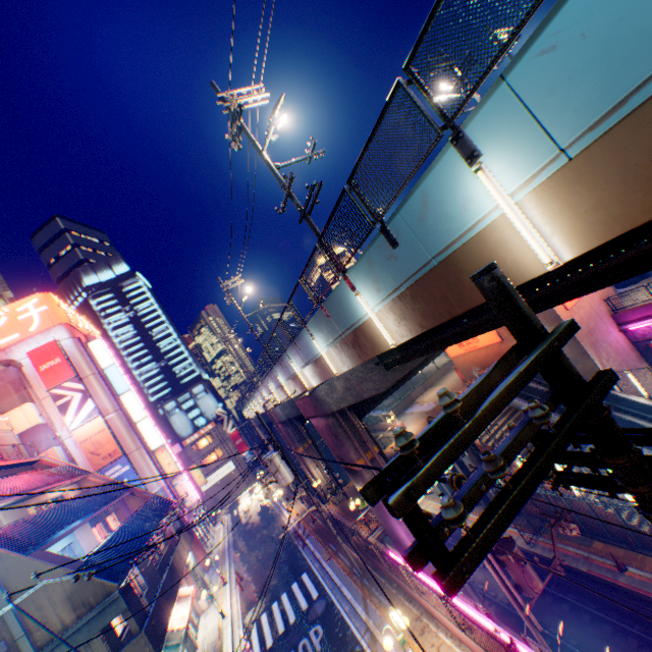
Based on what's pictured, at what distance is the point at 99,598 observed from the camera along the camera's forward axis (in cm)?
1279

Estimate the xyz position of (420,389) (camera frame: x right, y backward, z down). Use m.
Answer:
(11.52, -39.84, 7.78)

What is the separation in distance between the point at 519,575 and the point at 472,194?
1298cm

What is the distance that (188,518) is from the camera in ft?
111

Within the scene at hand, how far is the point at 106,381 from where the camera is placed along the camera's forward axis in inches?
1352

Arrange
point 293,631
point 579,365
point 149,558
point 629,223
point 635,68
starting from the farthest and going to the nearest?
point 579,365 > point 149,558 > point 293,631 > point 629,223 > point 635,68

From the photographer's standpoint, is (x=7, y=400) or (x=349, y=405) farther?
(x=7, y=400)

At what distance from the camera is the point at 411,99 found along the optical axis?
16.9 feet

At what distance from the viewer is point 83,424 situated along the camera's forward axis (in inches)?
1257

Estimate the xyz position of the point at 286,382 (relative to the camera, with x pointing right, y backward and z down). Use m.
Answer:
(-2.71, -22.53, 3.91)

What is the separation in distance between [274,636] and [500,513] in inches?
865

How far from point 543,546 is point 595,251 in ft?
65.6

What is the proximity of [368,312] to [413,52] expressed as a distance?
583cm

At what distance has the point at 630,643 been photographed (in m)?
14.0

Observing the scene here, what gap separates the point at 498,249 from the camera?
5.42 meters

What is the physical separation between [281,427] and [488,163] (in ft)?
92.7

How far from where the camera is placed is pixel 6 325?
32.4 meters

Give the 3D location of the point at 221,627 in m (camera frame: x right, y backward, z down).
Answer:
(-6.61, -20.64, 19.06)

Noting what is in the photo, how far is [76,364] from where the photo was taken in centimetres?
3325

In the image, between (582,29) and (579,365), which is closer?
(582,29)

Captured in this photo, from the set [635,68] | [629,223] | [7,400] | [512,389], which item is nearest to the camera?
[512,389]

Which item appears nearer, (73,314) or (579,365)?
(579,365)

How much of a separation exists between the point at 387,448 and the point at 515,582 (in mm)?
19021
